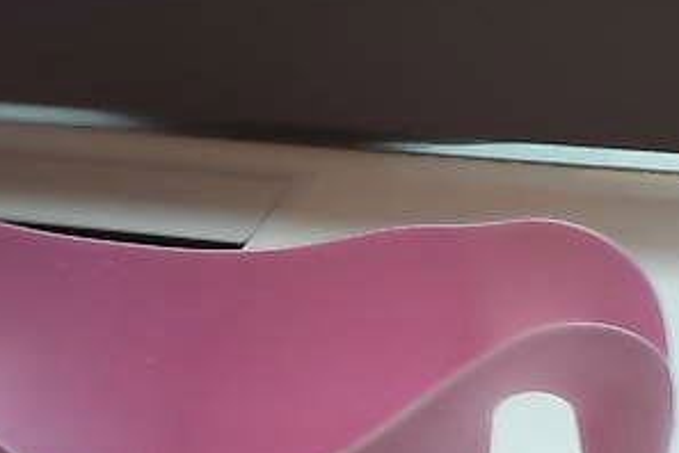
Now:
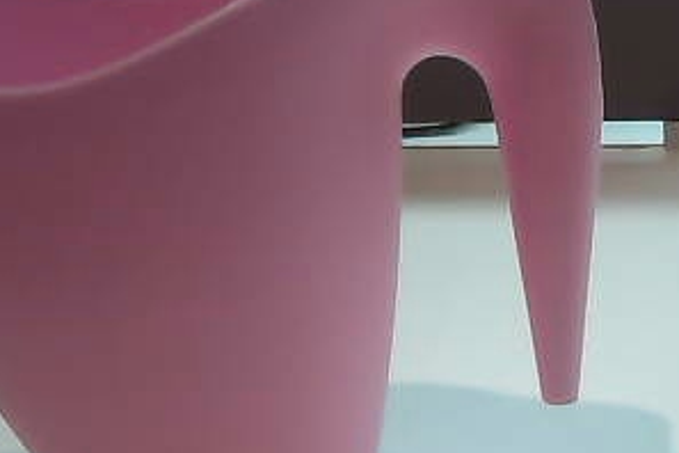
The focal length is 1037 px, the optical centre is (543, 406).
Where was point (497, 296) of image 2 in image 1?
hidden
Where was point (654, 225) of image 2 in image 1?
out of view
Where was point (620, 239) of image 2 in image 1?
out of view
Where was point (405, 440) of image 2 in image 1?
out of view
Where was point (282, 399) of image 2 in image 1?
out of view
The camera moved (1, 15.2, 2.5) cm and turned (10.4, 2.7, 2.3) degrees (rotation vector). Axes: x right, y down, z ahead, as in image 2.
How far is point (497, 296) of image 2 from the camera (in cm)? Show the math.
Same point in image 1: hidden, so can't triangulate
Depth ≈ 54.5 cm
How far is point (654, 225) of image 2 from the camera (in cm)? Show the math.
Same point in image 1: out of view, so can't triangulate
Depth ≈ 60.9 cm
